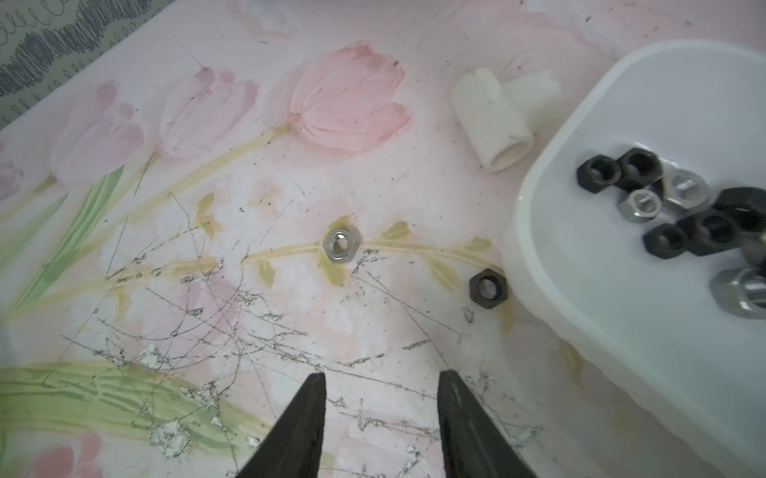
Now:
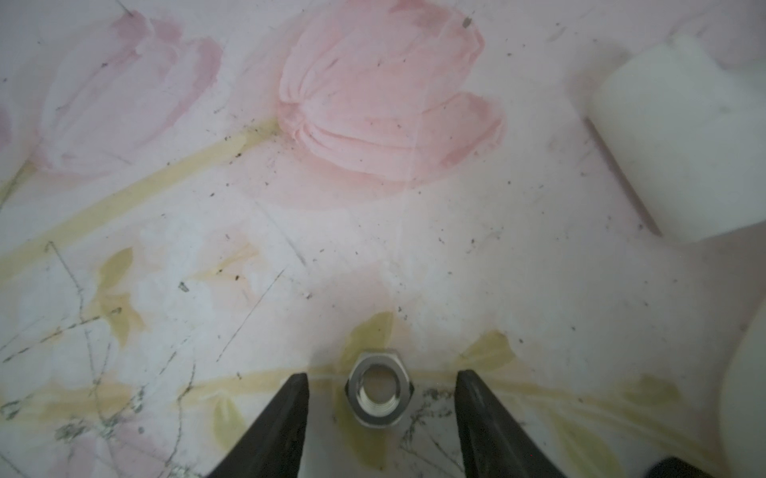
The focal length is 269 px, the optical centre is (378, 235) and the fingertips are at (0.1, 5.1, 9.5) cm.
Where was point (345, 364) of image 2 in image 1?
[324, 240]
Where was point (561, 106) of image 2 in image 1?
[443, 107]
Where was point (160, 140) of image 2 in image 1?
[226, 137]
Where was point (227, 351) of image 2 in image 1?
[265, 238]
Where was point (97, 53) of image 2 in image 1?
[188, 92]
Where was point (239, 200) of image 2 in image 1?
[269, 165]
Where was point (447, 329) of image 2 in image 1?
[376, 221]
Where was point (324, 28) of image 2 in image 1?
[315, 71]
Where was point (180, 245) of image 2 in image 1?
[239, 189]
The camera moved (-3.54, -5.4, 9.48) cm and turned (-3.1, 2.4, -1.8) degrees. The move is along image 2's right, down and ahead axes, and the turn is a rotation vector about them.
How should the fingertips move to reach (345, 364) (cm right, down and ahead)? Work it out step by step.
Match in image 1: (324, 240)
Lens distortion: small
Corrected for the turn = (324, 240) rotated by (3.1, -2.4, 1.8) degrees = (312, 224)
Shift in y = 224 - 364 = -140 px
Pixels from centre = 224 - 235 = -11 px
Depth = (focal length × move down - pixels from centre × move ahead) / shift = (269 × (-5.4) - (-11) × 9.48) / (-140) = (-1452.6 - (-104.28)) / (-140) = -1348.32 / (-140) = 9.6 cm
Right of the camera ≈ -1.2 cm
Down from the camera ≈ 4.3 cm
Offset = (right, down, depth) - fingertips = (-1.2, 4.3, 9.6) - (0.1, 5.1, 9.5) = (-1.3, -0.8, 0.1) cm
Between the fingers? yes
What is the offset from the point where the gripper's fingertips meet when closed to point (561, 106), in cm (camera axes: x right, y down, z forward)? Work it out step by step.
Match in image 1: (443, 107)
Lens distortion: small
Corrected for the turn = (443, 107) rotated by (3.1, -2.4, 1.8) degrees = (437, 92)
Shift in x = 437 - 561 = -124 px
Pixels from centre = 437 - 378 = 59 px
Depth = (focal length × move right - pixels from centre × move ahead) / shift = (269 × (-3.54) - 59 × 9.48) / (-124) = (-952.26 - 559.32) / (-124) = -1511.58 / (-124) = 12.2 cm
Right of the camera ≈ 8.3 cm
Down from the camera ≈ -5.5 cm
Offset = (right, down, depth) - fingertips = (8.3, -5.5, 12.2) - (0.1, 5.1, 9.5) = (8.2, -10.6, 2.7) cm
Between the fingers? no
